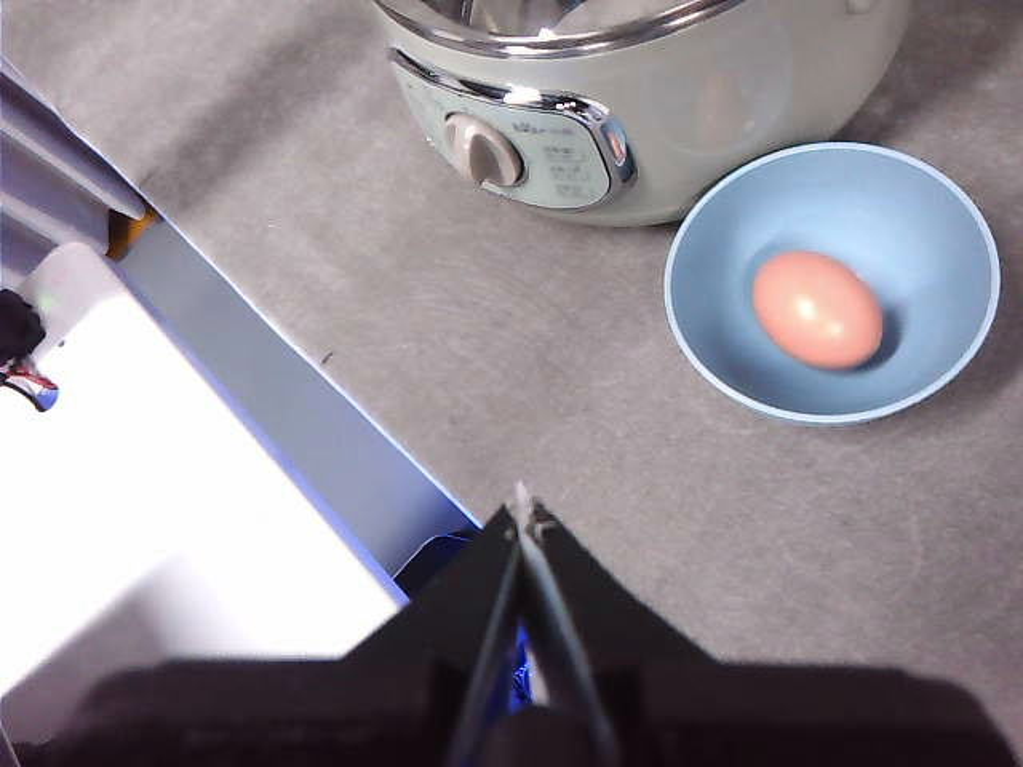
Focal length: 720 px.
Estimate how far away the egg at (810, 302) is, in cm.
30.1
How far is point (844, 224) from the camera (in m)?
0.32
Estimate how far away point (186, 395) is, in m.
0.42
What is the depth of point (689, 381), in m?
0.34
